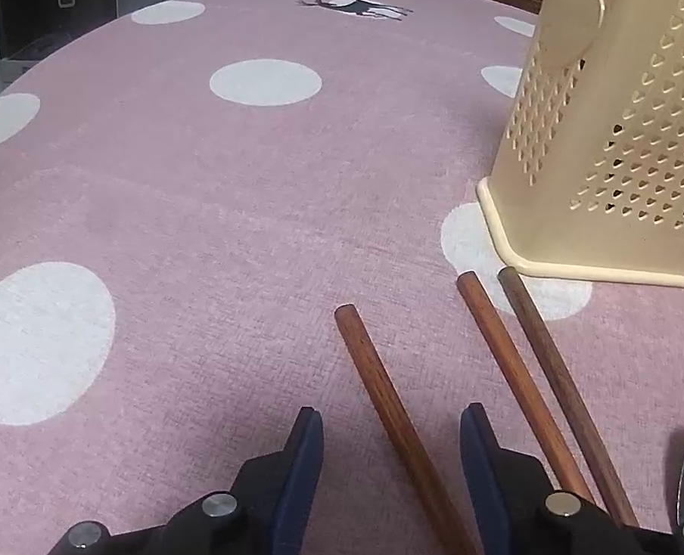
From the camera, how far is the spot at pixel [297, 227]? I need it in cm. Around 18.5 cm.
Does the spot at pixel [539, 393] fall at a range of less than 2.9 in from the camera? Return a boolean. False
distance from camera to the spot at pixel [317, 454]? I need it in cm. Around 11.3 cm.
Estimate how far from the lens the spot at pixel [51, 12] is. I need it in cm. Around 60.3 cm.
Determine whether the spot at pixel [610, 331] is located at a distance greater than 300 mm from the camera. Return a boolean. False
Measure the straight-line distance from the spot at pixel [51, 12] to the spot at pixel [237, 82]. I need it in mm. Around 668 mm.
